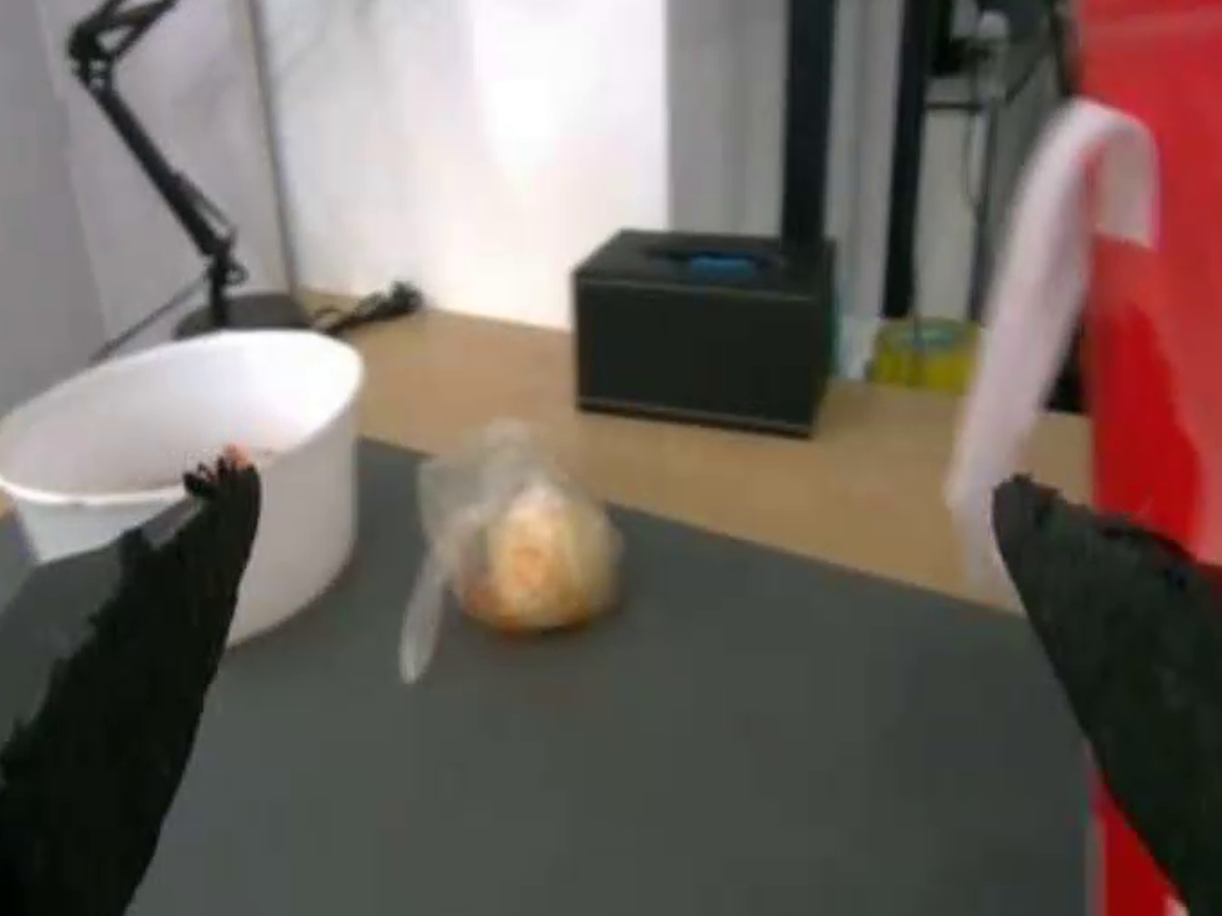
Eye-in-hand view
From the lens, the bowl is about 60 centimeters away.
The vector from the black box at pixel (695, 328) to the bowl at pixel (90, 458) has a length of 45 centimeters.
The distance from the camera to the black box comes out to 70 centimeters.
